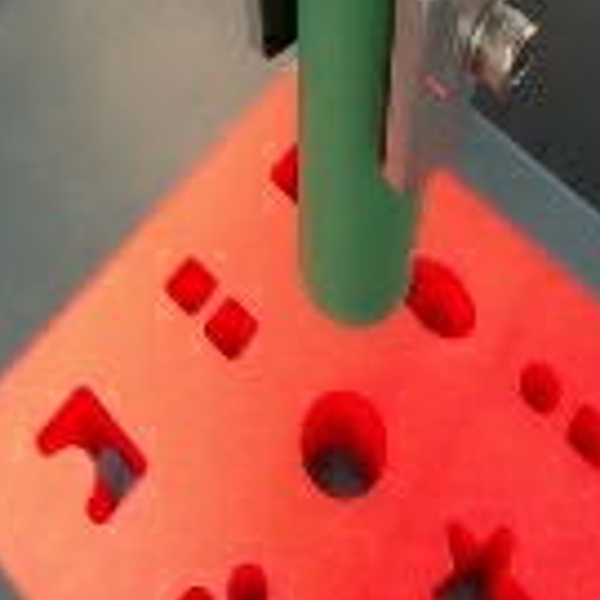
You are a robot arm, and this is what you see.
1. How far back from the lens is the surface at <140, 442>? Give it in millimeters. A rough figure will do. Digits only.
287
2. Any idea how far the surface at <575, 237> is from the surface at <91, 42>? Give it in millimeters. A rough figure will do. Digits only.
311
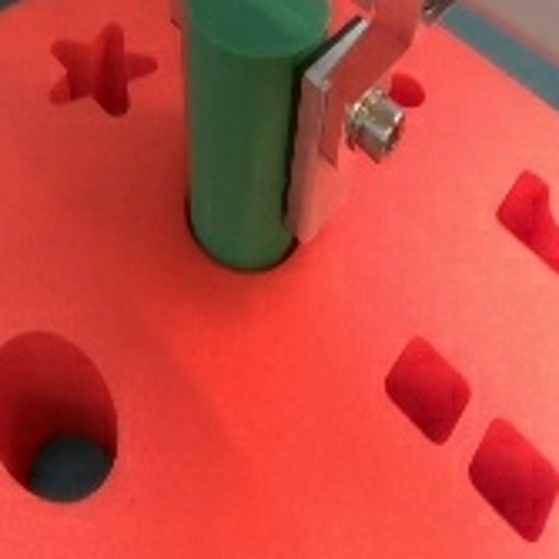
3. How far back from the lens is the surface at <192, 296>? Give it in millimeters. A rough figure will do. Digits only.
140
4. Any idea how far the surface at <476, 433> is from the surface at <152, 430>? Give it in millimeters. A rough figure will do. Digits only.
80
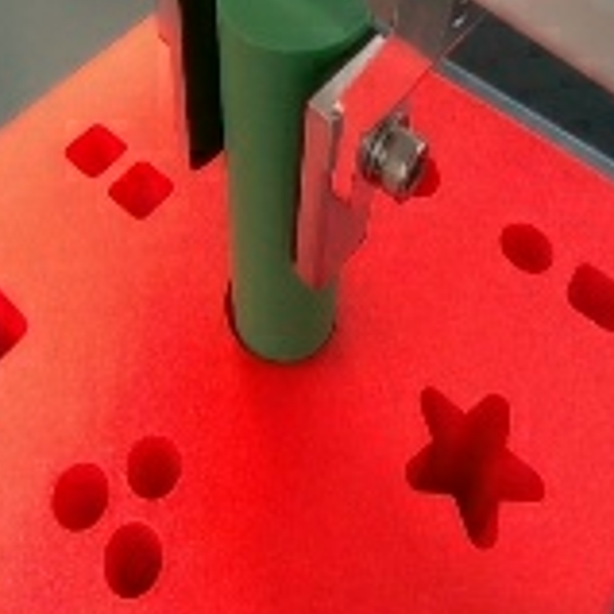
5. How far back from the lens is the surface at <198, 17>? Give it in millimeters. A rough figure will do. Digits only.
129
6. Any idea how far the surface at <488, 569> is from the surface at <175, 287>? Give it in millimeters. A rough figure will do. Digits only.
109
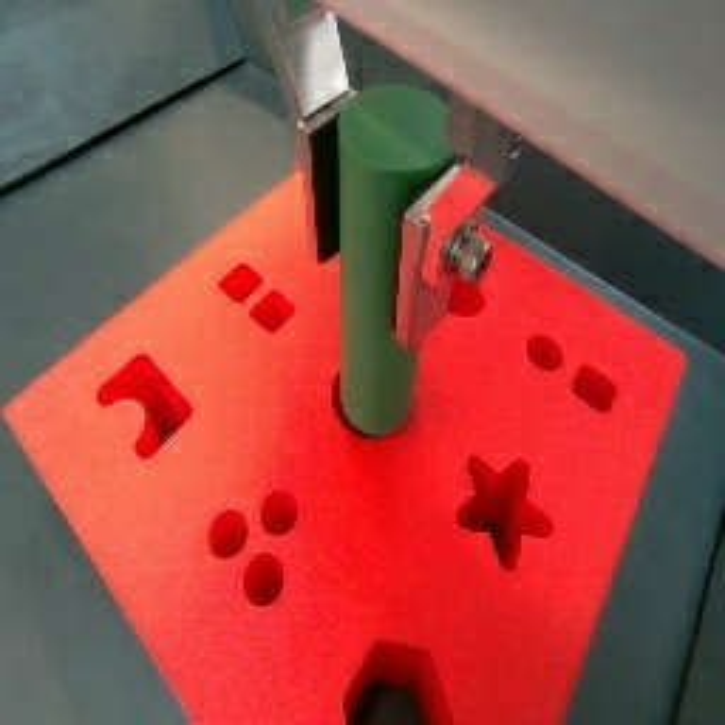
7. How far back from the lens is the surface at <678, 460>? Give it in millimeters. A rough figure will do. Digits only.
244
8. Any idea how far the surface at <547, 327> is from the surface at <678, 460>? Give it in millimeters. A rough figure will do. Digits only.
101
